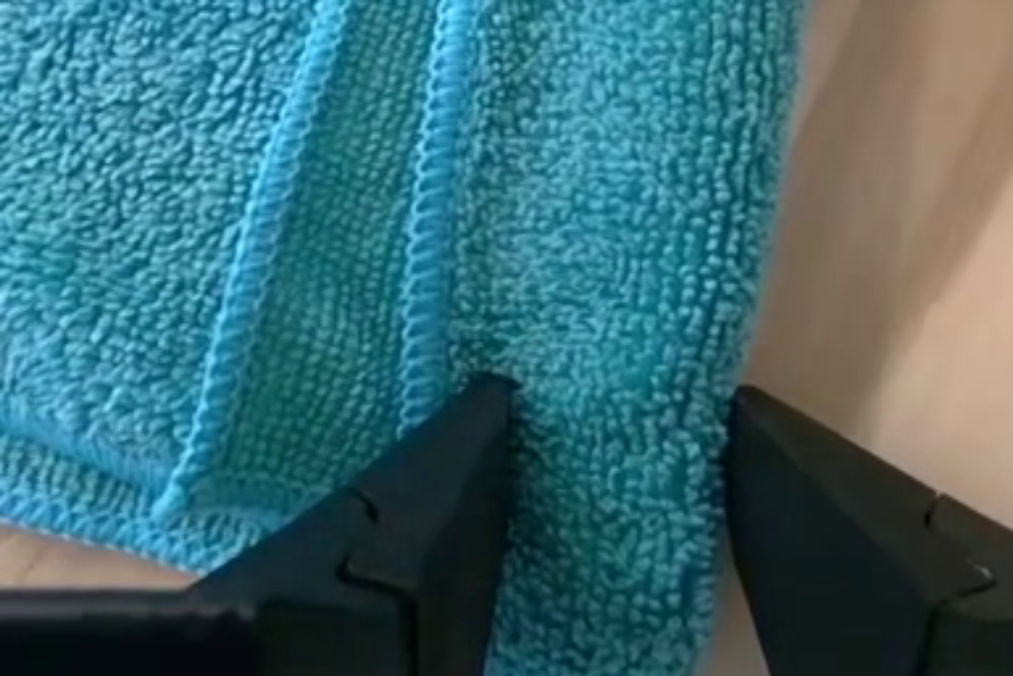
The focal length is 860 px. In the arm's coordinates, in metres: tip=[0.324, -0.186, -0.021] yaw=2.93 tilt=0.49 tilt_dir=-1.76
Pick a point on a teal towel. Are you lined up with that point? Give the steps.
Teal towel: pixel (243, 103)
Where the gripper would land: (630, 427)
Error right in the picture: about -0.051 m
Error up in the picture: about 0.043 m
Picture right, in the arm's axes = (cos(yaw), sin(yaw)) = (cos(2.93), sin(2.93)) = (-0.978, 0.210)
Picture up, in the arm's axes = (-sin(yaw), cos(yaw)) = (-0.210, -0.978)
Move = error right * picture right + error up * picture up = -0.051 * (-0.978, 0.210) + 0.043 * (-0.210, -0.978) = (0.041, -0.053) m
Target = tip + move = (0.324, -0.186) + (0.041, -0.053) = (0.365, -0.239) m
Length of the move = sqrt(0.041^2 + (-0.053)^2) = 0.067 m
Lined up (within 0.02 m)? 0.067 >= 0.02, so no
